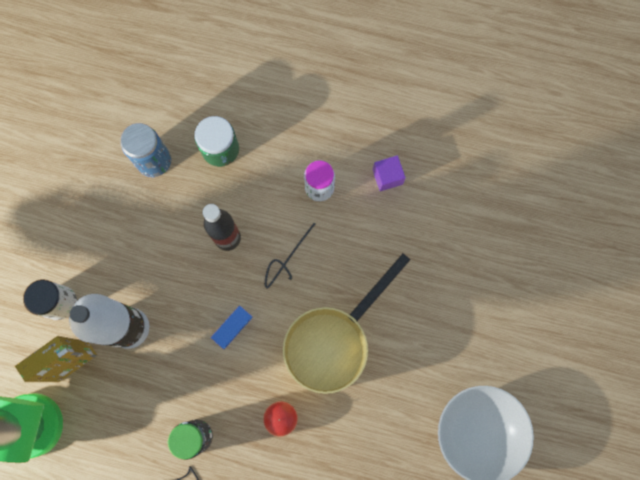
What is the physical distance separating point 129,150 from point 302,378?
1.956 feet

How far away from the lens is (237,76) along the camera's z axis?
1572mm

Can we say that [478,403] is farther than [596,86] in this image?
No

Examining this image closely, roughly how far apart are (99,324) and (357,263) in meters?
0.563

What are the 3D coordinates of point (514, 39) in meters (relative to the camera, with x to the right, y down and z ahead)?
(0.460, -0.474, 1.592)

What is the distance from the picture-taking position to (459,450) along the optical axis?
139.0 cm

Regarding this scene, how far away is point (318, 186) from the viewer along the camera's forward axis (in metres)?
1.408

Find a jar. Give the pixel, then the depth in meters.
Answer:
(190, 439), 1.284 meters

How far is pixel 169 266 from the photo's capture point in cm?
147.9

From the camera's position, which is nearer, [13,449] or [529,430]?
[13,449]

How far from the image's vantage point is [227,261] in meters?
1.481

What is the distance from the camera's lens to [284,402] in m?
1.381

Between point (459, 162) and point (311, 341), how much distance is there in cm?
52.4

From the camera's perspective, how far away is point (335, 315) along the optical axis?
143.9 centimetres

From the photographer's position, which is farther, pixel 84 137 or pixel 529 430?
pixel 84 137

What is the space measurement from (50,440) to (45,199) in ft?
1.715

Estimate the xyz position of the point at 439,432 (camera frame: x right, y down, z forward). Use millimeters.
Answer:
(238, 384, 1344)

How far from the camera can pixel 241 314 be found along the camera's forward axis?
143.6cm
